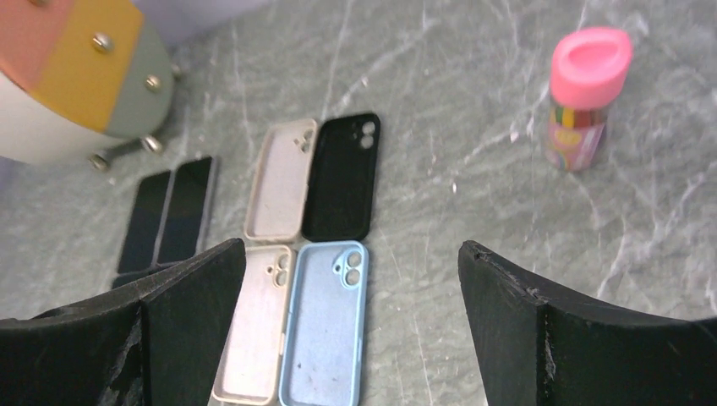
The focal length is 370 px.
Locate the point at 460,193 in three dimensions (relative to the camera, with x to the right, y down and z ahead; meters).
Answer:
(0.090, -0.008, 0.348)

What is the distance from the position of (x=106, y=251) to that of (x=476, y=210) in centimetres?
50.6

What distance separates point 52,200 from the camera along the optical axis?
62.7 centimetres

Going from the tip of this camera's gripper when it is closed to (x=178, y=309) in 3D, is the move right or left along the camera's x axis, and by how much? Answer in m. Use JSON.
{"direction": "left", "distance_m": 0.044}

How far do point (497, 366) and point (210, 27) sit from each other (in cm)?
72.5

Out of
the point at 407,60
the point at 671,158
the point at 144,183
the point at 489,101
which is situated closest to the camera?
the point at 671,158

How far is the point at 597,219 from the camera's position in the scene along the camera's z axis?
29.5cm

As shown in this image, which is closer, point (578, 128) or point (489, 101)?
point (578, 128)

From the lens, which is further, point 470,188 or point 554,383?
point 470,188

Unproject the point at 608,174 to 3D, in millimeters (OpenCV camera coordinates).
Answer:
(203, -22, 304)

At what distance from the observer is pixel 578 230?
29.6cm

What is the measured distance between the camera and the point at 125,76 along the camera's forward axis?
0.501 meters

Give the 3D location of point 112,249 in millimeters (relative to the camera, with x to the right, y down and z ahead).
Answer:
(-356, 68, 512)

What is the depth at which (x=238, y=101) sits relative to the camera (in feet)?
1.756

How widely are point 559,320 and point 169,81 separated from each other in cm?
64.2

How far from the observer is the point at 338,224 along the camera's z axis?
37.9cm

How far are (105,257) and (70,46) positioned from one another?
27.5 cm

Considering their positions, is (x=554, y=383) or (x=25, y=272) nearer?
(x=554, y=383)

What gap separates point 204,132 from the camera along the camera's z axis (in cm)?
53.6

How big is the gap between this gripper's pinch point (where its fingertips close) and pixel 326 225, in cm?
23.8

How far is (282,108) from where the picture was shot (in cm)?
49.1

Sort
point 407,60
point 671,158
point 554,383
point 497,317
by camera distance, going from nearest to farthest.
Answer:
point 554,383 < point 497,317 < point 671,158 < point 407,60

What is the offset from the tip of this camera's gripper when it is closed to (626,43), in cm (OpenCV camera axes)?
(15.7, -11.0, 6.0)

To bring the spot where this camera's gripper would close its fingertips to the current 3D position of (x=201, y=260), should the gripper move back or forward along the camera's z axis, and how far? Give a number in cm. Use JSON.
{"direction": "back", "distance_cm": 3.5}

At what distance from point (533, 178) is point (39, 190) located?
811 millimetres

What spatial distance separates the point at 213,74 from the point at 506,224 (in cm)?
50.8

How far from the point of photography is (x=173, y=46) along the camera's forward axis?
67.5 centimetres
